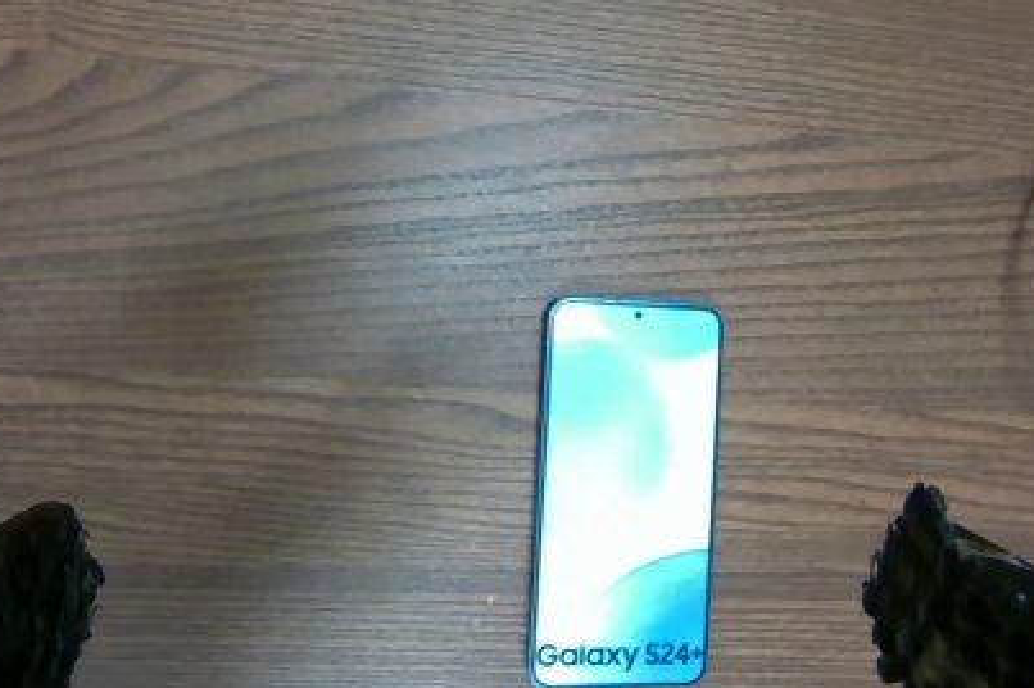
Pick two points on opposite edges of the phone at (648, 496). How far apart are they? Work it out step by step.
True size ≈ 7.4 cm
Endpoints: (540, 491), (714, 500)
Size in pixels = √((714 − 540)² + (500 − 491)²) = 174 px
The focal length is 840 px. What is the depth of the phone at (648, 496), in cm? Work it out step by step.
Distance = focal length × true size / size in pixels = 840 × 7.4 / 174 = 35.7 cm
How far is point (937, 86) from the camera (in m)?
0.380
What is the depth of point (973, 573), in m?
0.081
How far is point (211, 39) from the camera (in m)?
0.328
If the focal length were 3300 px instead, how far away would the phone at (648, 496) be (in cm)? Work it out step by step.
Distance = focal length × true size / size in pixels = 3300 × 7.4 / 174 = 140.3 cm
